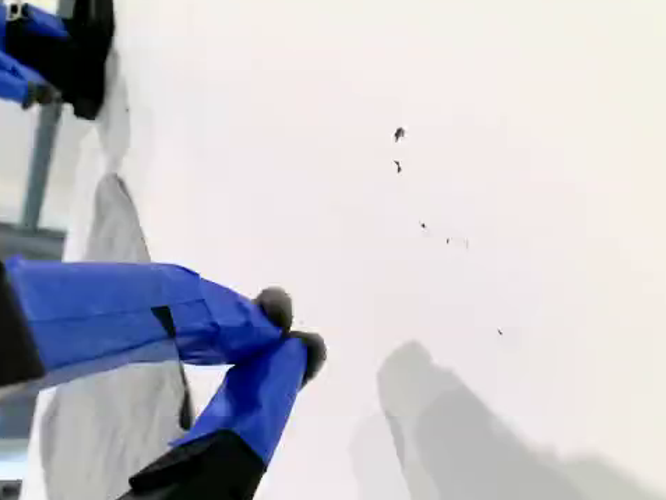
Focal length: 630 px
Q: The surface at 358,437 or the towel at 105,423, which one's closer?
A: It looks like the surface at 358,437 is nearer.
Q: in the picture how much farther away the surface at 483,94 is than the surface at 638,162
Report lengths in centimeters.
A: The surface at 483,94 is 3.4 cm farther back.
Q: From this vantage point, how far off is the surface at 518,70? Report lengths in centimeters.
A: It's about 12.7 cm away.
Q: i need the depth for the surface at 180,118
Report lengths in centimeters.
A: I'd estimate 33.3 cm.
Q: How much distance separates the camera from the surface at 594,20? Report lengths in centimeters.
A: It's about 11.3 cm away.
